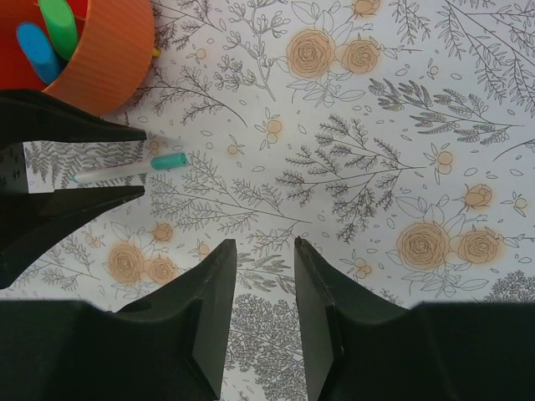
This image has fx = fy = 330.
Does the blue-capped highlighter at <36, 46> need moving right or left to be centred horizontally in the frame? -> Right.
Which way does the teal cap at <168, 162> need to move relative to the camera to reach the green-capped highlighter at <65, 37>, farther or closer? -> Closer.
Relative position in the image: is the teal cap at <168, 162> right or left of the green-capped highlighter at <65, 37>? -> Right.
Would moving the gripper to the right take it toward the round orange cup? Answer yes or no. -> No.
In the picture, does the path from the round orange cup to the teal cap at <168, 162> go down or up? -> Down.
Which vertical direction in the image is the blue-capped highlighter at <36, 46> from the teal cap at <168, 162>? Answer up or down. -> Up.
